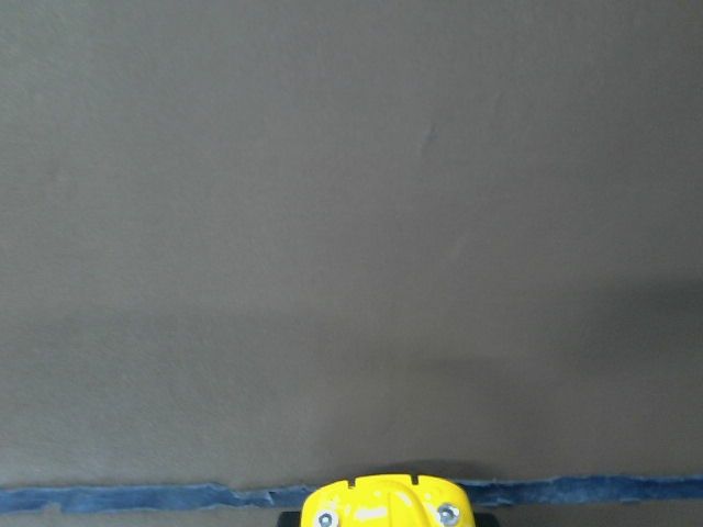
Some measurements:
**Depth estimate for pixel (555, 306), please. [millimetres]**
Maybe 149 mm.

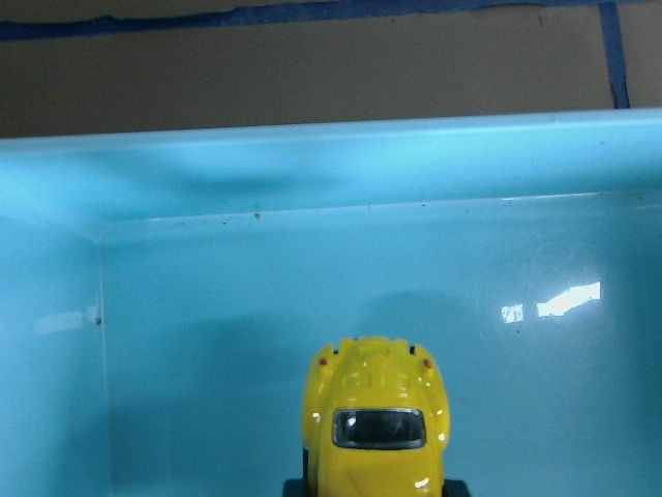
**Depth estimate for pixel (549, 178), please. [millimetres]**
Maybe 206 mm.

